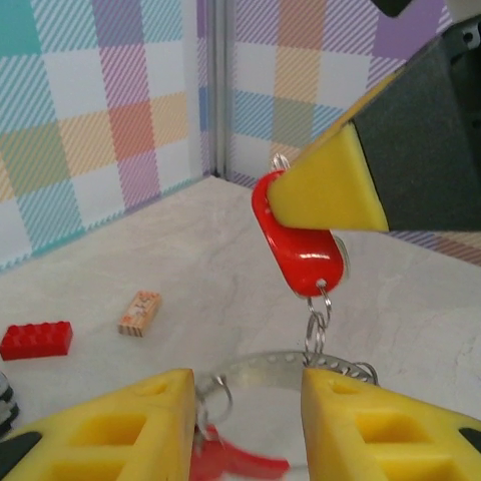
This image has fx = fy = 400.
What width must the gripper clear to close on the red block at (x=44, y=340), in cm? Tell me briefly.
The red block at (x=44, y=340) measures 3.4 centimeters across.
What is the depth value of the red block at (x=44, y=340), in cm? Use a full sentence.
From the lens, the red block at (x=44, y=340) is about 40.3 centimeters away.
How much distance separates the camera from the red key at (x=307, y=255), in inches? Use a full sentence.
The estimated depth of the red key at (x=307, y=255) from the camera is 5.6 inches.
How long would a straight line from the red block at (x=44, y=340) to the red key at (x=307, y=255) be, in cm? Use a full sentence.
As the crow flies, the red block at (x=44, y=340) to the red key at (x=307, y=255) is 36.1 centimeters.
